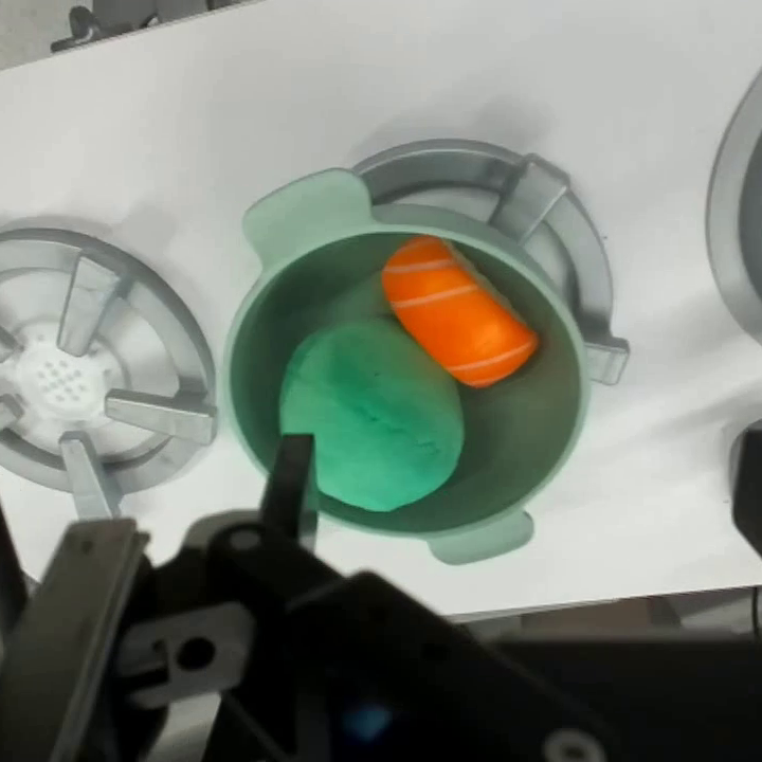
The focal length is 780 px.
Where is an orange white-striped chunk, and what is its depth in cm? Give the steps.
Position in the image: (461, 318)
Endpoints: (393, 254), (512, 372)
Apparent span = √((512 − 393)² + (372 − 254)²) = 168 px
Real span ≈ 5.6 cm
Depth = focal length × real span ÷ apparent span = 780 × 5.6 ÷ 168 = 26.0 cm
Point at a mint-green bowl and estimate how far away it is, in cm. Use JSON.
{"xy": [508, 443], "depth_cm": 28.2}
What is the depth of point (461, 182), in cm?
28.0
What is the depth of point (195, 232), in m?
0.311
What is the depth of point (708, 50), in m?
0.261
